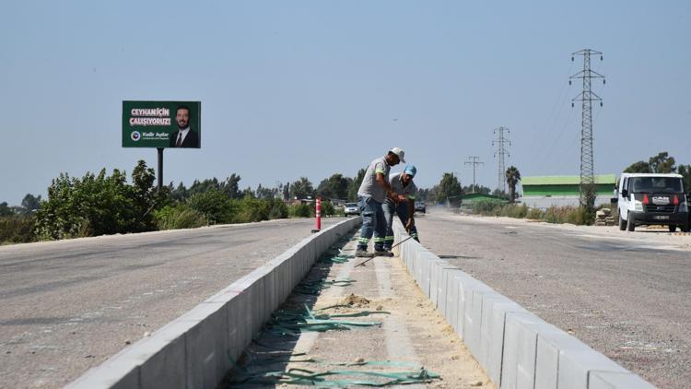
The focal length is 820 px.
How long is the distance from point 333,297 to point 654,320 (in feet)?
11.9

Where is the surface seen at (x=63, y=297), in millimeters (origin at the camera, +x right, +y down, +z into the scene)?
(-3288, 1196, 9500)

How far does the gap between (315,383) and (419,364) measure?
0.96 metres

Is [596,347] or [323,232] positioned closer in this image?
[596,347]

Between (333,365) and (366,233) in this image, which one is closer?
(333,365)

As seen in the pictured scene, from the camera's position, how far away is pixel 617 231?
32.8 meters

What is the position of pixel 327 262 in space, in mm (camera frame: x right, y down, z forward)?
(-342, 1290, 15539)

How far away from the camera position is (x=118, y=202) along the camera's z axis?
34.2m

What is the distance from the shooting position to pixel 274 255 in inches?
648

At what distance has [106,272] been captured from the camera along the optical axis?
12945 millimetres

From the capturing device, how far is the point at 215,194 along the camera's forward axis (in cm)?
5150

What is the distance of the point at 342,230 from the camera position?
27625 millimetres

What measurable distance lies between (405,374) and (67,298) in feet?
17.9

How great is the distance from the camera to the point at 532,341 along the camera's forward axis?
4.28m

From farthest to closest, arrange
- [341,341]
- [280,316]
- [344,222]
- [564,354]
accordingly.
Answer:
[344,222] > [280,316] > [341,341] > [564,354]

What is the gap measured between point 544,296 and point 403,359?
4247 millimetres

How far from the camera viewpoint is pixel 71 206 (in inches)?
1268

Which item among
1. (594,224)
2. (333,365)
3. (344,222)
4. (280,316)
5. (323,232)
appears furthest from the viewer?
(594,224)

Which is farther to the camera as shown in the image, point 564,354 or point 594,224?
point 594,224

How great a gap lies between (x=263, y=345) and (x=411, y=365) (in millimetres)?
1449

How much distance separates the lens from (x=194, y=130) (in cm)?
5300

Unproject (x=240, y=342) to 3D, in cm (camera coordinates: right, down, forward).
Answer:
(-78, 109, 604)

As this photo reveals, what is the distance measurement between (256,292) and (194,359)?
2475 mm
